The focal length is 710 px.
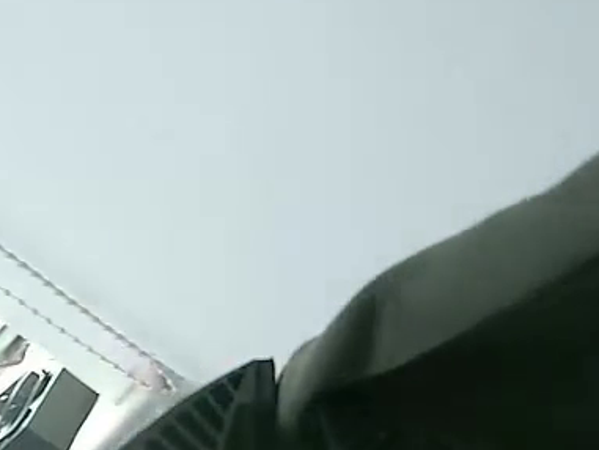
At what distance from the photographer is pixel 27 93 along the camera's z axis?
0.507 meters

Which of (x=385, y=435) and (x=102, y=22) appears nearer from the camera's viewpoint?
(x=385, y=435)

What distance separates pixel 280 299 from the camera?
0.579 m

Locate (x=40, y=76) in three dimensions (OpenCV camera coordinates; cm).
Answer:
(-17.8, -10.2, 50.2)

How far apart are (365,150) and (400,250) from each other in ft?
0.288

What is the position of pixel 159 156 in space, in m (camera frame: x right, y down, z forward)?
(-0.102, -0.050, 0.528)

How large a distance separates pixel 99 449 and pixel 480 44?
464mm

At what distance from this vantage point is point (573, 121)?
514 mm

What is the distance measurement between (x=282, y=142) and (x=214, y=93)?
0.193 feet

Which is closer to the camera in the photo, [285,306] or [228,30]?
[228,30]

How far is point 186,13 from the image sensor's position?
0.491 meters

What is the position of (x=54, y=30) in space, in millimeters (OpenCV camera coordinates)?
(-165, -130, 492)

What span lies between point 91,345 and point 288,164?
8.68 inches

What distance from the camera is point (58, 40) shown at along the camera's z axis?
49.4 centimetres

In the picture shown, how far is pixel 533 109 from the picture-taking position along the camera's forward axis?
0.511 metres

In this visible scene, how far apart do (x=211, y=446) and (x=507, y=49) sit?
44.9 cm

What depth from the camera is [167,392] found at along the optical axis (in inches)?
24.07

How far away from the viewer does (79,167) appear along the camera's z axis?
1.736ft

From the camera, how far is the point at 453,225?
0.547 m

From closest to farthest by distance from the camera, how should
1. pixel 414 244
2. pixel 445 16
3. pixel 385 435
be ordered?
pixel 385 435, pixel 445 16, pixel 414 244

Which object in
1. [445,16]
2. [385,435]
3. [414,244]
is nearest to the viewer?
[385,435]

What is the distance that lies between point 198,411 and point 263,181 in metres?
0.425
